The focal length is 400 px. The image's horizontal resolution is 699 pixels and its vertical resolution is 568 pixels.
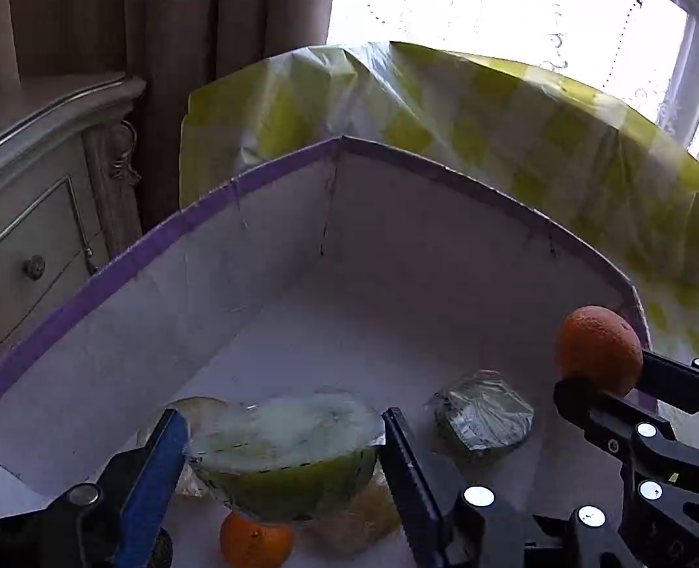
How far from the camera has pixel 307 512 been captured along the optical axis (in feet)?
0.30

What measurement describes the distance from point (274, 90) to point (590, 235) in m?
0.50

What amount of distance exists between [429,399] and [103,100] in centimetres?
43.8

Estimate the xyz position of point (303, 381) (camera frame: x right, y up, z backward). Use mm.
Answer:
(-31, -66, -266)

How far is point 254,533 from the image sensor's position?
160 mm

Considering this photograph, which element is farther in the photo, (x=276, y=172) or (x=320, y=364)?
(x=320, y=364)

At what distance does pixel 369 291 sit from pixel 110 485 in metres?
0.28

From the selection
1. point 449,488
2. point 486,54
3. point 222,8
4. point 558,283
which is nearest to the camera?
point 449,488

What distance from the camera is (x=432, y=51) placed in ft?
1.53

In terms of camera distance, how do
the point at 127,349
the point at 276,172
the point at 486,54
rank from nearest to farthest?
1. the point at 127,349
2. the point at 276,172
3. the point at 486,54

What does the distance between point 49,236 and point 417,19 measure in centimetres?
57.3

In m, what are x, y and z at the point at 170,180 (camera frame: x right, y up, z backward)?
(-0.234, 0.144, -0.488)

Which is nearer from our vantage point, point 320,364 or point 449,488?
point 449,488

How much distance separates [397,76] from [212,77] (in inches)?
8.77

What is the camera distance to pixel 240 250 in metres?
0.25

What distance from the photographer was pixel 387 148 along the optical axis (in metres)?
0.28

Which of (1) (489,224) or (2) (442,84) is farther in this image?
(2) (442,84)

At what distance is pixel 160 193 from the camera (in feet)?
1.65

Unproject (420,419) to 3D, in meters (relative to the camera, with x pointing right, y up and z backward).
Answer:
(0.051, -0.091, -0.261)

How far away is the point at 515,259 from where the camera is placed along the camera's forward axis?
0.28 m

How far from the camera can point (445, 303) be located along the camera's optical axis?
1.077 ft

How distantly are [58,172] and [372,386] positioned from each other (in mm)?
400

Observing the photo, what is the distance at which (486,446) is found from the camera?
0.693 ft
